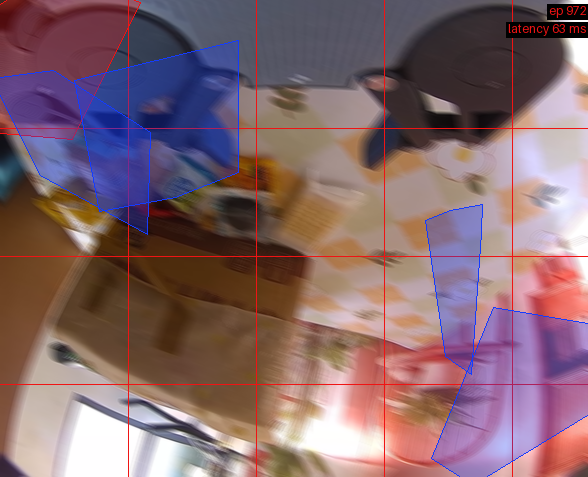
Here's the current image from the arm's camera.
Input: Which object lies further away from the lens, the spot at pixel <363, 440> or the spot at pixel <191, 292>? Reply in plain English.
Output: The spot at pixel <363, 440> is more distant.
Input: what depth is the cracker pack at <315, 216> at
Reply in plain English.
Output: Around 26.6 centimeters.
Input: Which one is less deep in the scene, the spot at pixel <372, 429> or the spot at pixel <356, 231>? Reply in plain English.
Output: That's the spot at pixel <356, 231>.
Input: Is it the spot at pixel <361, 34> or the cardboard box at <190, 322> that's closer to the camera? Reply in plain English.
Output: Going with the spot at pixel <361, 34>.
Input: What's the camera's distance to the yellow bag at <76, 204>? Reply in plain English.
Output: 26.9 centimeters, roughly.
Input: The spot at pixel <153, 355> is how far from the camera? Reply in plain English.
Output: Around 23.2 centimeters.
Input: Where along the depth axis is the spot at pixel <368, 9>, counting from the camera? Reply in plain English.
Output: Estimated at 3.7 centimeters.
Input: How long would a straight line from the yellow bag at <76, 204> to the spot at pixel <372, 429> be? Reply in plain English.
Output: I get 92.2 centimeters.
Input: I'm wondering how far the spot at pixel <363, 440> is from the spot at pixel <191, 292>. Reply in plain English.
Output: Close to 76.4 centimeters.
